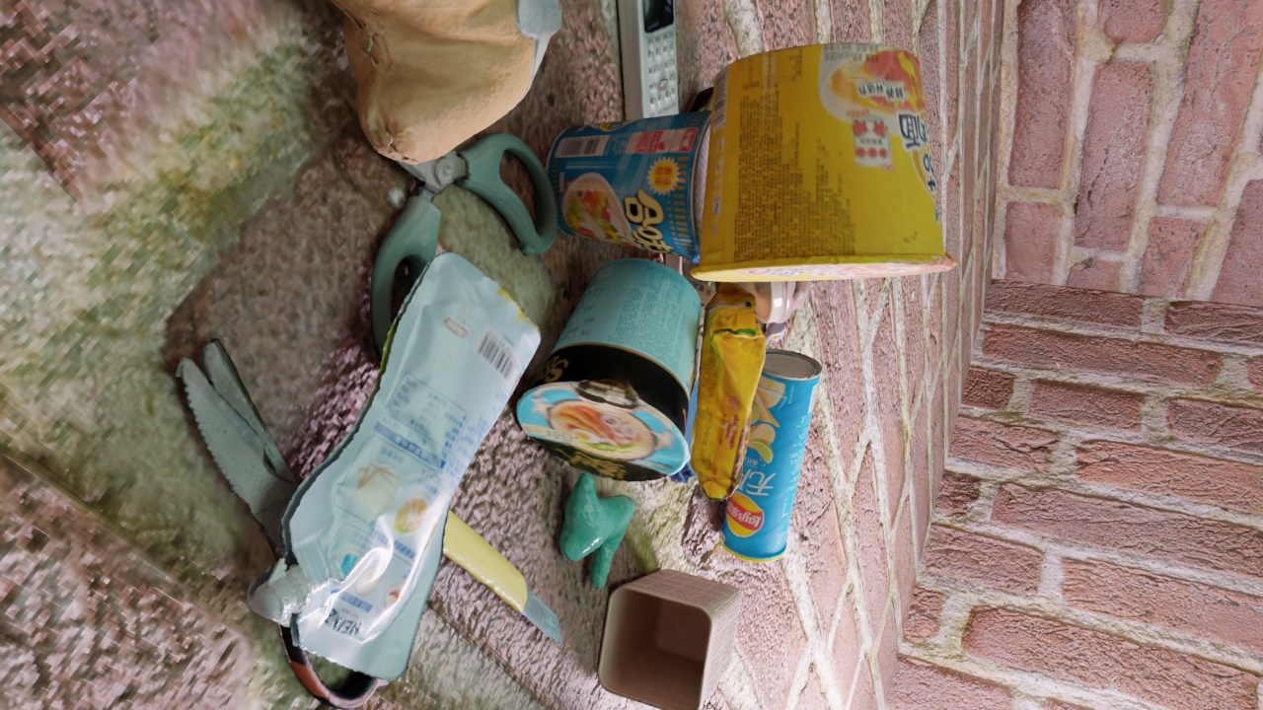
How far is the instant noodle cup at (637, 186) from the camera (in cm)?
56.3
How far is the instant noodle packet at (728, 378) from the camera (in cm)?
63.3
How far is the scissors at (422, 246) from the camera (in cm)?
49.1
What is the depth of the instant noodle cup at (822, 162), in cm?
48.5
